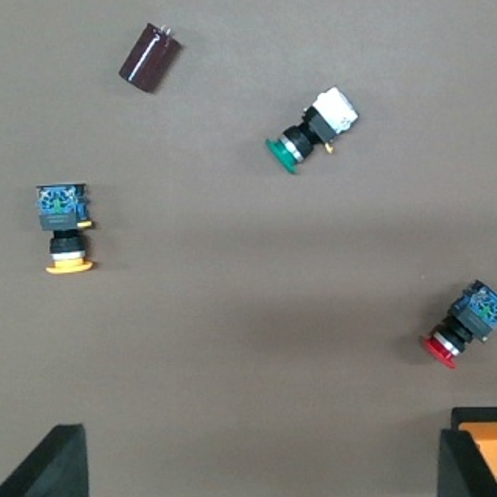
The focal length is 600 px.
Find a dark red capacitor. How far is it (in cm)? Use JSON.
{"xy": [146, 65], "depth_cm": 50.1}
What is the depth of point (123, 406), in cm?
57.6
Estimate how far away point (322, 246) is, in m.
0.550
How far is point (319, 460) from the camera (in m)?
0.584
